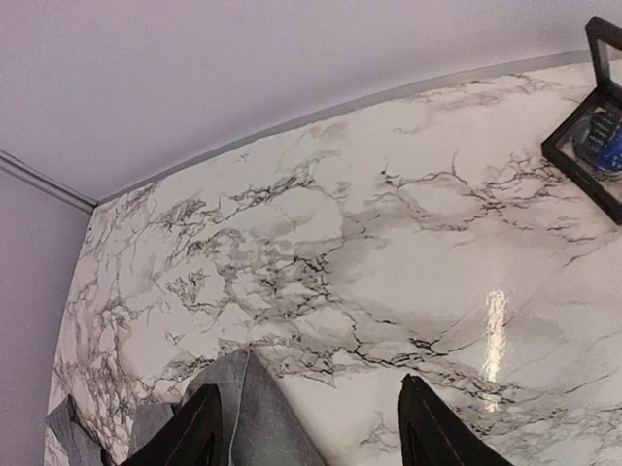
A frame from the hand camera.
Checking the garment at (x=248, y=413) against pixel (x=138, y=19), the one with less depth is the garment at (x=248, y=413).
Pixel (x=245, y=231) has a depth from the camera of 30.1 centimeters.
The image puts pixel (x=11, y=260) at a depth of 52.2 centimeters.
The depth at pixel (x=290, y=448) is 18.0 centimeters.
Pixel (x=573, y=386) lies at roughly 11.7 centimeters from the camera.
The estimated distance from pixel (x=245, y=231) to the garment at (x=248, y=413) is 15.8 centimeters.
